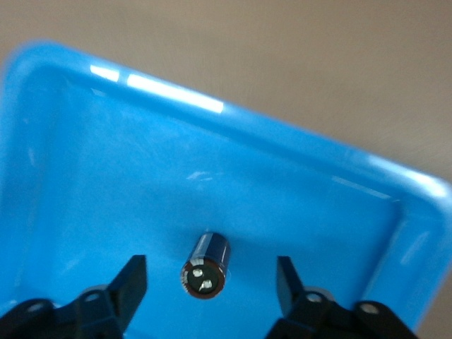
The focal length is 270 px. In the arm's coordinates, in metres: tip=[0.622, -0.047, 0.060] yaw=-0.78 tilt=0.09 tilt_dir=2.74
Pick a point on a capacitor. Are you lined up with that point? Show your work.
Capacitor: at (203, 275)
Spot straight below the gripper: (214, 265)
Gap right in the picture ≈ -0.007 m
Gap up in the picture ≈ -0.006 m
Picture right, in the arm's axes = (cos(yaw), sin(yaw)) = (cos(-0.78), sin(-0.78)) = (0.711, -0.703)
Picture up, in the arm's axes = (-sin(yaw), cos(yaw)) = (0.703, 0.711)
Move = gap right × picture right + gap up × picture up = -0.007 × (0.711, -0.703) + (-0.006) × (0.703, 0.711) = (-0.009, 0.001) m
Goal = tip + move = (0.622, -0.047) + (-0.009, 0.001) = (0.613, -0.046) m
Distance to move = √((-0.009)² + 0.001²) = 0.009 m
Lined up (within 0.02 m)? 0.009 < 0.02, so yes
